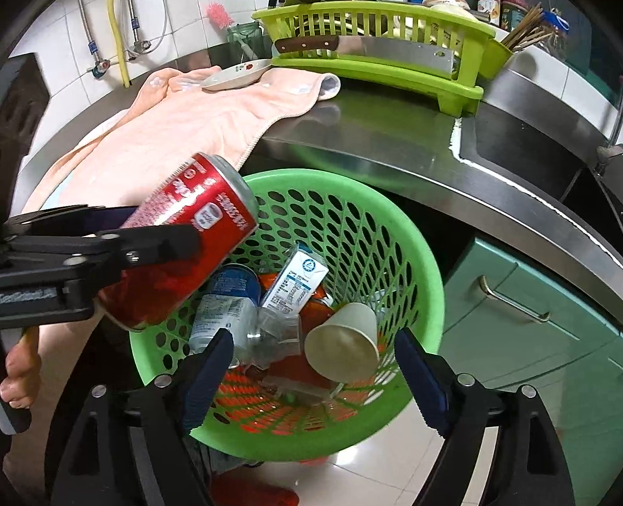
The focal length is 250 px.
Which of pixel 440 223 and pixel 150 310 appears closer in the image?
pixel 150 310

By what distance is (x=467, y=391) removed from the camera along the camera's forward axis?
60mm

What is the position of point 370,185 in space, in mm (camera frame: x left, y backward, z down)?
(-62, -249, -71)

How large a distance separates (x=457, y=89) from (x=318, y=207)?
0.28 m

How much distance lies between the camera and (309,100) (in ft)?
0.97

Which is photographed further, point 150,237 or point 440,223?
point 440,223

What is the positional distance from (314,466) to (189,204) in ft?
2.74

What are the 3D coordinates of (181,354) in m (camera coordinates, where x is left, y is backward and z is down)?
(0.125, -0.197, 0.095)

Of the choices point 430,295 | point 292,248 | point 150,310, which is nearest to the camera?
point 150,310

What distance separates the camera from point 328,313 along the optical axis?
0.29m

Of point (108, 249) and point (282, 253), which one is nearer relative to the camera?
point (108, 249)

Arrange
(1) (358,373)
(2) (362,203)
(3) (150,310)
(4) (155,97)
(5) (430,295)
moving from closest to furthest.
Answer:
(3) (150,310)
(5) (430,295)
(1) (358,373)
(2) (362,203)
(4) (155,97)

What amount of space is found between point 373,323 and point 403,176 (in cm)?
15.5

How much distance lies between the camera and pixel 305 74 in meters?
0.34

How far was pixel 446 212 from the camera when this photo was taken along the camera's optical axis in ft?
0.71

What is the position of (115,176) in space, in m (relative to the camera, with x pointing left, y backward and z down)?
(0.280, -0.256, -0.115)

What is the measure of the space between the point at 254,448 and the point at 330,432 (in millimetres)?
48

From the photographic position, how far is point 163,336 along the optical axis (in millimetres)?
189

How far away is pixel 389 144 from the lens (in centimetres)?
24.4

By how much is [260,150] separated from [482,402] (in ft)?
1.02

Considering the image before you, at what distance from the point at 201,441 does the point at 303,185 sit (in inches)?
10.12

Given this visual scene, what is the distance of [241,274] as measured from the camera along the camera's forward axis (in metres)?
0.27

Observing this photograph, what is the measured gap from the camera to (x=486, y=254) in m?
0.22
